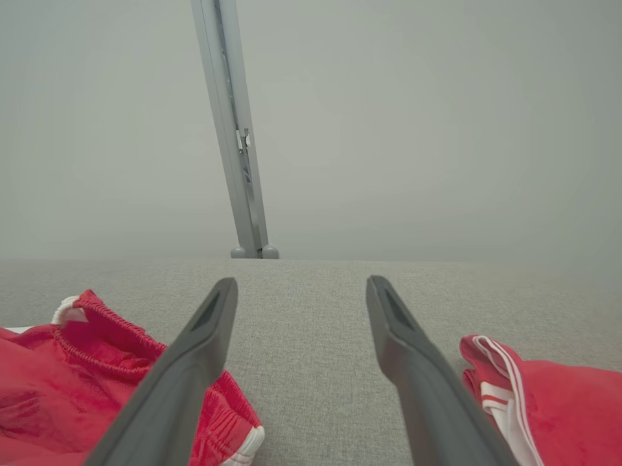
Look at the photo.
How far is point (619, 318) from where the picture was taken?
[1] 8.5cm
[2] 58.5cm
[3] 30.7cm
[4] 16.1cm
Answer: 3
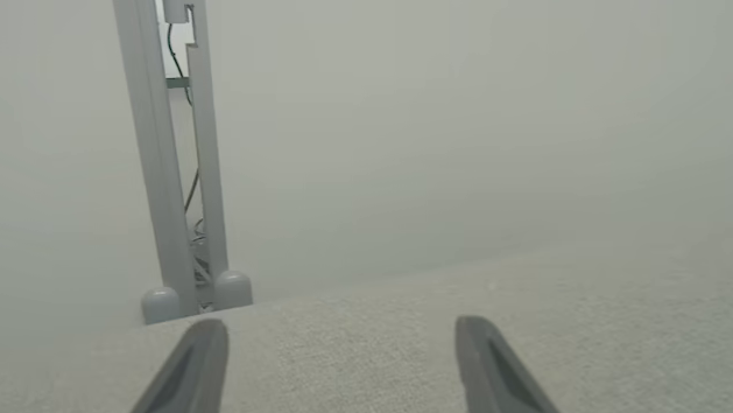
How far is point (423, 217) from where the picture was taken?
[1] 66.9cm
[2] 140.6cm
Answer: 1
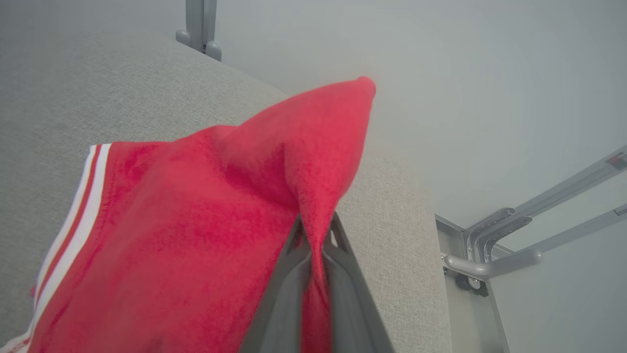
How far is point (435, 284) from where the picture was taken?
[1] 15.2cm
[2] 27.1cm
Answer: 2
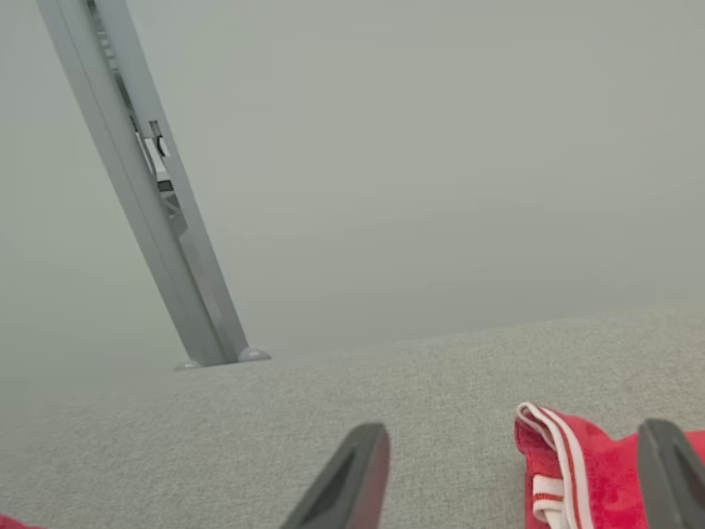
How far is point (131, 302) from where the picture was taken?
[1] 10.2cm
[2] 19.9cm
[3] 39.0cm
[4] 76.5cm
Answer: 4
